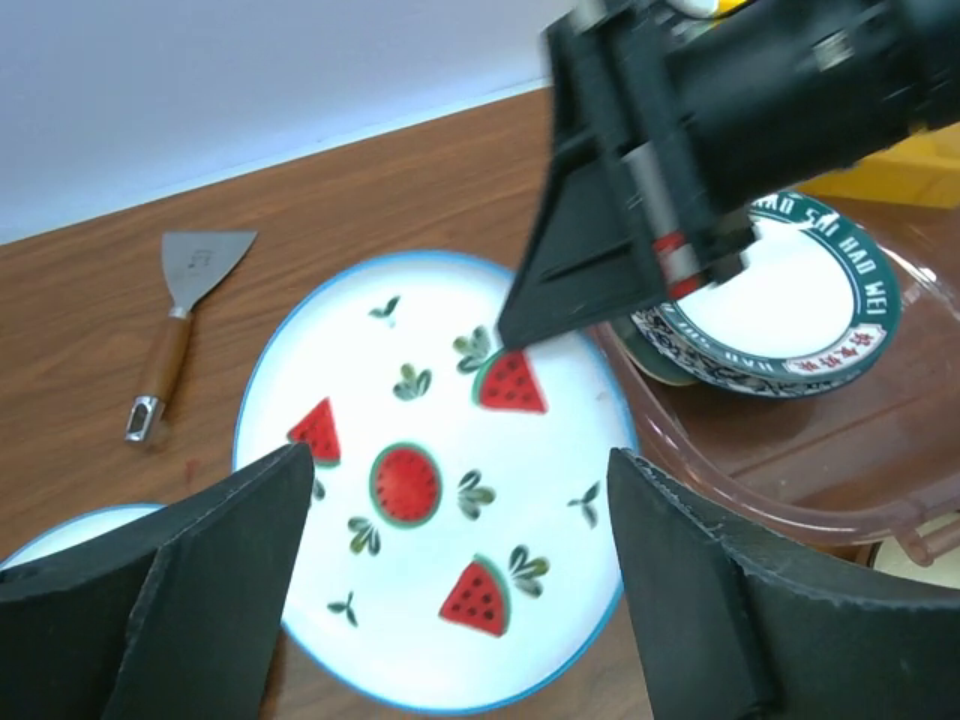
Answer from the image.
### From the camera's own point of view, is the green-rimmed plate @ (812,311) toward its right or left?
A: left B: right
B

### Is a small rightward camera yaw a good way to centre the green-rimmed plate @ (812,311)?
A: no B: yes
B

